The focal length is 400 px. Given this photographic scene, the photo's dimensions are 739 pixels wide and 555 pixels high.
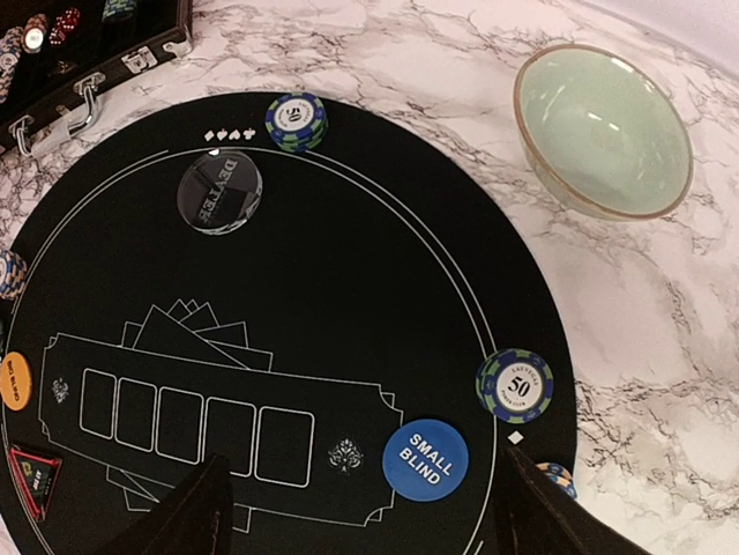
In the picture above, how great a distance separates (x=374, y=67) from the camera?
276mm

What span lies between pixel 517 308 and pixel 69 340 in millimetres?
314

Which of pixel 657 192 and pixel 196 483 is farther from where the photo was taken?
pixel 657 192

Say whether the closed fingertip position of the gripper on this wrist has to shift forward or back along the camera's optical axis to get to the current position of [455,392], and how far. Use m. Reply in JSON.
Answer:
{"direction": "forward", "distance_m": 0.122}

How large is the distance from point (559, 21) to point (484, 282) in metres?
0.261

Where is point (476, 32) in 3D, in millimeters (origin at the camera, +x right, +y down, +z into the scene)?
(96, -199, 279)

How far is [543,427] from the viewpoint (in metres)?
0.206

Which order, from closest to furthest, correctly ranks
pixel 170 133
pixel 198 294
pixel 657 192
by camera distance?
pixel 657 192, pixel 198 294, pixel 170 133

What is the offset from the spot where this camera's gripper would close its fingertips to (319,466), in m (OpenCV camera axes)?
(-0.024, 0.059, 0.118)

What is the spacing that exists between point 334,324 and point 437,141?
138 millimetres

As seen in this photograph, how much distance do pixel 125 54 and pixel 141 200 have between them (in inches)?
5.60

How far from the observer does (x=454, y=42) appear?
0.910 ft

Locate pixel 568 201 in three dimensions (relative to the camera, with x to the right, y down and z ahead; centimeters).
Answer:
(11.4, -4.0, 19.6)

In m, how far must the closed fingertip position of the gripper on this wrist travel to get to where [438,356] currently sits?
0.135

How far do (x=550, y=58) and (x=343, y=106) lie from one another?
144 mm

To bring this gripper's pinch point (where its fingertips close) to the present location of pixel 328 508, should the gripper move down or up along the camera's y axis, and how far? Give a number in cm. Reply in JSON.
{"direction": "down", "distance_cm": 8.4}

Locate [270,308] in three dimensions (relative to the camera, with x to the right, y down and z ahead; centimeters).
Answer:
(-5.4, 2.0, 23.6)

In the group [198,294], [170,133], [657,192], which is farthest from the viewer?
[170,133]

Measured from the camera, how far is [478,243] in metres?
0.234

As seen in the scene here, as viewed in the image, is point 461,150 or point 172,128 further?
point 172,128

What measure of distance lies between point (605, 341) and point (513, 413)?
0.082 metres

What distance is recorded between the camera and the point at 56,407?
232mm

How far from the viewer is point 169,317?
0.788 feet

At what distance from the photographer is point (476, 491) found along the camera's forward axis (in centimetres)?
20.0

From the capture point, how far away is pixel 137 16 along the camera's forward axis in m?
0.296

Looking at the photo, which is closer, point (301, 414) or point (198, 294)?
point (301, 414)

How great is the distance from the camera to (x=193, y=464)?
0.712ft
